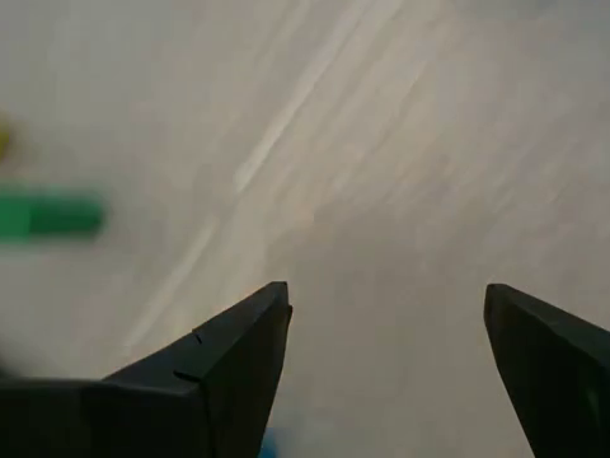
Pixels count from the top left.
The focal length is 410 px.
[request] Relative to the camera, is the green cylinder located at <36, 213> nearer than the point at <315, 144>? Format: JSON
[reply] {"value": true}
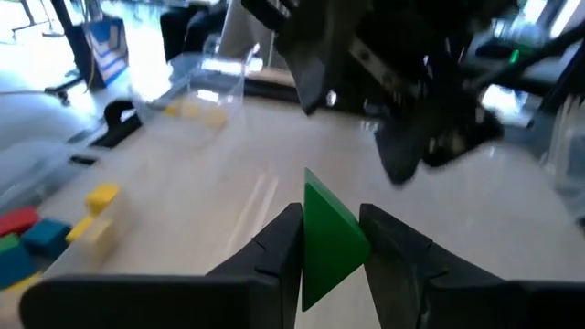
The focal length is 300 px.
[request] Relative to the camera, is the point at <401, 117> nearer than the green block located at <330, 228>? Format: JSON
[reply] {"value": false}
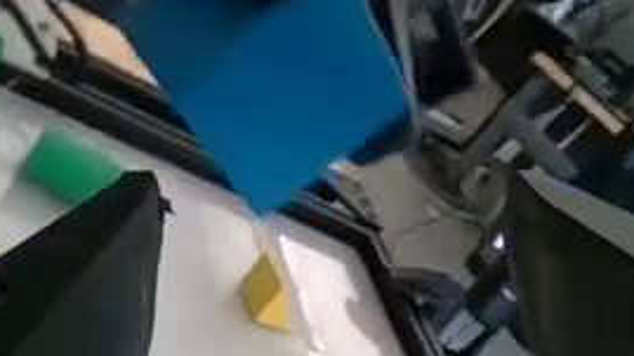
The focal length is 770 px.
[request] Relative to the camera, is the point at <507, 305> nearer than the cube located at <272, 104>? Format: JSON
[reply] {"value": false}
